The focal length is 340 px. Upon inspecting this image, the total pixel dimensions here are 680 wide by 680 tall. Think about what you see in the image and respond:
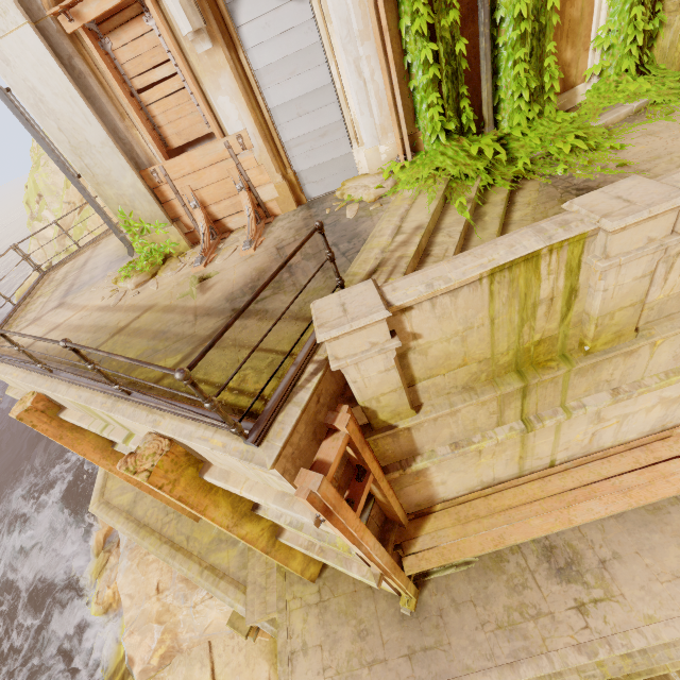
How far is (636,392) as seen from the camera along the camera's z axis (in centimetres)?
394

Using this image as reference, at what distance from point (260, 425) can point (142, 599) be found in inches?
364

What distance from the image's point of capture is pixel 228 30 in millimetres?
5230

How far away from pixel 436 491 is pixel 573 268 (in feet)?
11.8

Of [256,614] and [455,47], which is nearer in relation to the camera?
[455,47]

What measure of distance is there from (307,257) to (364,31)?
342 cm

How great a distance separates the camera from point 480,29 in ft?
17.6

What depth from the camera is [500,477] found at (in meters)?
5.11

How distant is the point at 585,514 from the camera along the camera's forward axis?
15.0 feet

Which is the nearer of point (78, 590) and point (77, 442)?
point (77, 442)

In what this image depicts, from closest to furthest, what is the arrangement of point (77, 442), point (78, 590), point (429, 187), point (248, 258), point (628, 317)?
point (628, 317)
point (429, 187)
point (248, 258)
point (77, 442)
point (78, 590)

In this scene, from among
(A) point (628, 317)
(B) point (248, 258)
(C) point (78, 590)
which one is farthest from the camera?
(C) point (78, 590)

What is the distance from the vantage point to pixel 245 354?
3.89 meters

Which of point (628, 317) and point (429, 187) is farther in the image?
point (429, 187)

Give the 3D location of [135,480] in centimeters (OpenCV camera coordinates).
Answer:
(-450, 309, 747)

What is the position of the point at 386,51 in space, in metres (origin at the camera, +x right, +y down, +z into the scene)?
(0.71, -4.41, 5.20)

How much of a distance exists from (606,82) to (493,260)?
6867 millimetres

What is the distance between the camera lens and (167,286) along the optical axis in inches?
249

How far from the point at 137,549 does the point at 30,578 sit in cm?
861

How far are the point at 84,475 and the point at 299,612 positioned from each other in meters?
15.6

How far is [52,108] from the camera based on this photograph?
5594 mm

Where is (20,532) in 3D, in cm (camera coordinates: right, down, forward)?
(-1442, 871, 1536)

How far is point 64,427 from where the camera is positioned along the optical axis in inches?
247
